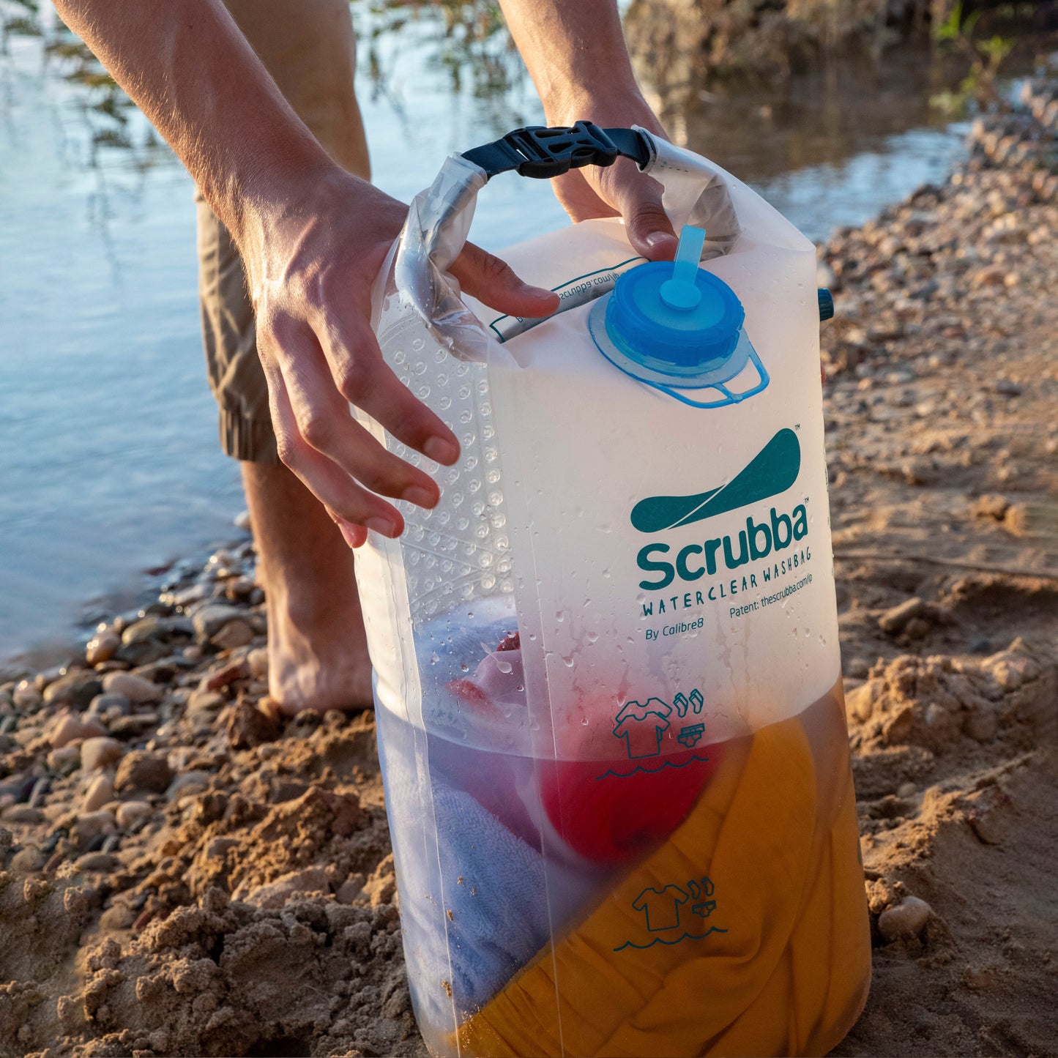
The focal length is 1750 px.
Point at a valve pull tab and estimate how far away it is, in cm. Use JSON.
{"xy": [684, 272], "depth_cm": 109.4}
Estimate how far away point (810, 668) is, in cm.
115.0
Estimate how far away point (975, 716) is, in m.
1.567
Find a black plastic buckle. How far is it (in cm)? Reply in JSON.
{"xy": [558, 149], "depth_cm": 109.4}
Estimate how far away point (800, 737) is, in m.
1.143
